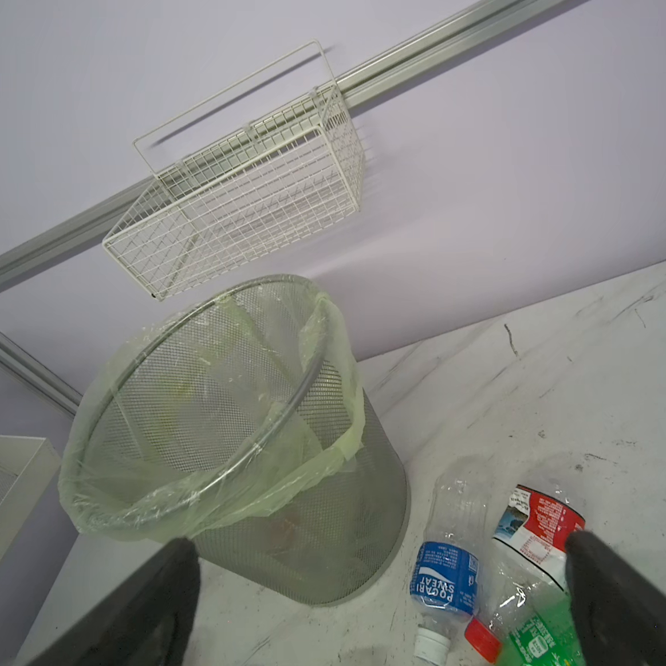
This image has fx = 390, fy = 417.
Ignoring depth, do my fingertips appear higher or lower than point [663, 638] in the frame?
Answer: higher
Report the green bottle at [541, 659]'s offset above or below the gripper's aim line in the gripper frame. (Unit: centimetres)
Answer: 25.9 cm down
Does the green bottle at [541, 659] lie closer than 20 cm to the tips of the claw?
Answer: no
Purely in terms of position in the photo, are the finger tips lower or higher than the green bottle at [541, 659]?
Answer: higher
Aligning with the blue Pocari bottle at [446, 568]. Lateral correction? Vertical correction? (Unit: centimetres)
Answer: 6.6 cm right, 26.7 cm down
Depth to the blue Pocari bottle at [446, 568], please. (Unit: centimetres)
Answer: 37.3 cm
